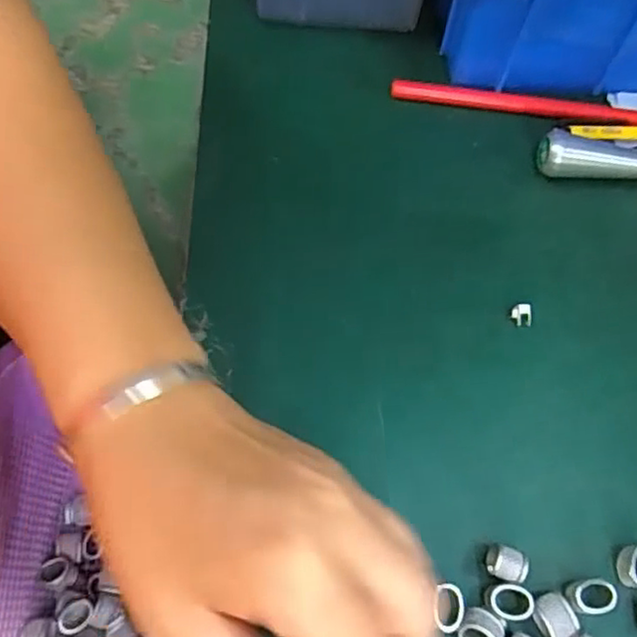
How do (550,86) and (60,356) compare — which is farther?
(550,86)

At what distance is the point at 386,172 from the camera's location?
1.099 feet

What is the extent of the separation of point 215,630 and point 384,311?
156mm

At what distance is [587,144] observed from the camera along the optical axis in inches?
12.88

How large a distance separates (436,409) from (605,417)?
0.075 m

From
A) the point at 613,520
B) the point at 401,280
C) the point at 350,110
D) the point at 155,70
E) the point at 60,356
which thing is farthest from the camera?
the point at 155,70

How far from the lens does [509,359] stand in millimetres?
297

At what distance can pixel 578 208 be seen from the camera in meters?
0.333

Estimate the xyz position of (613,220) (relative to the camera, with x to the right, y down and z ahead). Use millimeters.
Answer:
(151, -50, 331)

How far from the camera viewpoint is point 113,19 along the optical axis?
54.85 inches

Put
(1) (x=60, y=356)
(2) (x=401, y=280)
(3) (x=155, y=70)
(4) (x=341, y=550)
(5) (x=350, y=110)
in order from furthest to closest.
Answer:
1. (3) (x=155, y=70)
2. (5) (x=350, y=110)
3. (2) (x=401, y=280)
4. (1) (x=60, y=356)
5. (4) (x=341, y=550)

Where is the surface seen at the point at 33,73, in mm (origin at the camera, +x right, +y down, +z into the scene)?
(-109, -94, 256)

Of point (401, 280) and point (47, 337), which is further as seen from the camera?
point (401, 280)

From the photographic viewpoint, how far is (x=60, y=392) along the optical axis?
212 mm

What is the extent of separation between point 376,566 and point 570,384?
144 millimetres

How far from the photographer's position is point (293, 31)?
366mm

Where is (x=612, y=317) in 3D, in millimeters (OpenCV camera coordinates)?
(139, 0, 306)

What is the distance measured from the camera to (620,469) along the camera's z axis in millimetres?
277

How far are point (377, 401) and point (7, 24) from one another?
20.8 cm

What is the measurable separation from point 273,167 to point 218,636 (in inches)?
8.51

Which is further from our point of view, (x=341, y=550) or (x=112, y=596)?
(x=112, y=596)

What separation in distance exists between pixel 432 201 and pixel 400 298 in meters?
0.057

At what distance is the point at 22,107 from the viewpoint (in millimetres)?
249
